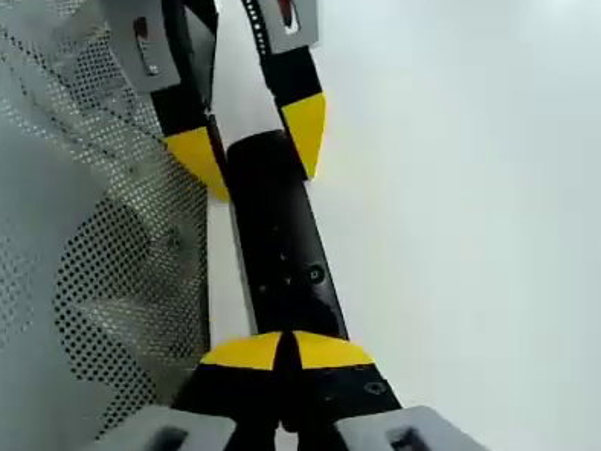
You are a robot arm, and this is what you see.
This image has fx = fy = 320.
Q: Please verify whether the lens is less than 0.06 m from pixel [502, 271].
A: No.
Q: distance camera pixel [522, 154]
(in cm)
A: Approximately 16.6 cm.
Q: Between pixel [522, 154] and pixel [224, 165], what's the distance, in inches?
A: Approximately 7.2 in.
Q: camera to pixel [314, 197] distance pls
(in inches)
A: Approximately 6.8 in.
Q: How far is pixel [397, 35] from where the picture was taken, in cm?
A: Approximately 21.7 cm.
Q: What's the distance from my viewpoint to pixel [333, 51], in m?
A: Approximately 0.217 m.
